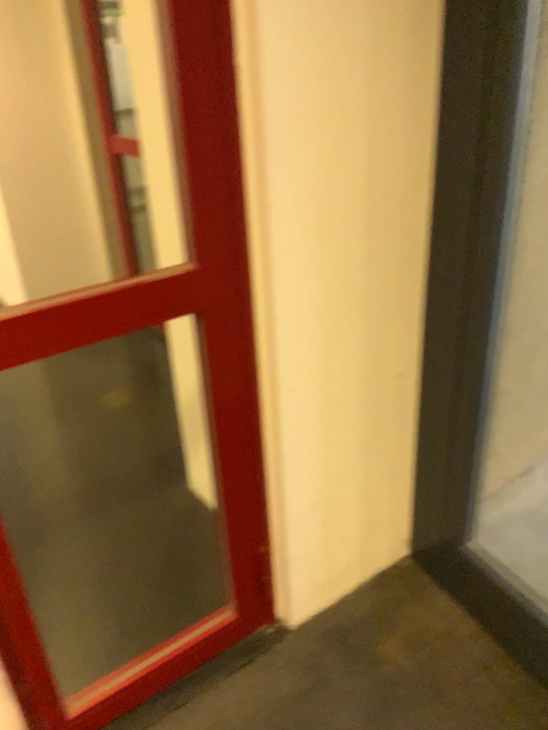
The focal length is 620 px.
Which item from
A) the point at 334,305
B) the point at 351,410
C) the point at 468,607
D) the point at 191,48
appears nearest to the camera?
the point at 191,48

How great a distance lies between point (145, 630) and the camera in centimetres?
176

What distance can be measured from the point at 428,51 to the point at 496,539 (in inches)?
60.8

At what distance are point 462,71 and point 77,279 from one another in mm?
3065

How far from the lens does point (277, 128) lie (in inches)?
47.5

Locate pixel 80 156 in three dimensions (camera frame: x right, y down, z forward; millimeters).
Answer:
(-1108, -1150, 3535)

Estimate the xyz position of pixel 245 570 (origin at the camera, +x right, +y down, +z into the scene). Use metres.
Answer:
(-0.07, 0.58, 1.67)

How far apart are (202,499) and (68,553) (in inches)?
20.0

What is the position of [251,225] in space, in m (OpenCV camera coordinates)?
(-0.04, -0.26, 1.24)

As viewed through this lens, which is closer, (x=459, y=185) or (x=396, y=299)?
(x=459, y=185)

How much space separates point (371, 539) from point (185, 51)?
4.63ft

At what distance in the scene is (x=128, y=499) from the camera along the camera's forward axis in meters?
2.32

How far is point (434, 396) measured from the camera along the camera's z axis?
1.64 m

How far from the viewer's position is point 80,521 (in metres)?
2.23

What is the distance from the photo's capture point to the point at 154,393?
306 cm

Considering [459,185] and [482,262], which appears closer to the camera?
[459,185]

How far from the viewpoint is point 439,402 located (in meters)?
1.65

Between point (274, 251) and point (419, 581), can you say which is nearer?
point (274, 251)

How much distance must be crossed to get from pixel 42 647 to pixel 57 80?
9.50ft

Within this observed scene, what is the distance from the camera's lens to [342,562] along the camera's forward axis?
5.94ft

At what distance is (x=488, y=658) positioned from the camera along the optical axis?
5.39ft

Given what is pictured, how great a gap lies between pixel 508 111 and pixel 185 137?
2.72ft

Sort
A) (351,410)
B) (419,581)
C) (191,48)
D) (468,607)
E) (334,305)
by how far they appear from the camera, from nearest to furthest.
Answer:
(191,48)
(334,305)
(351,410)
(468,607)
(419,581)
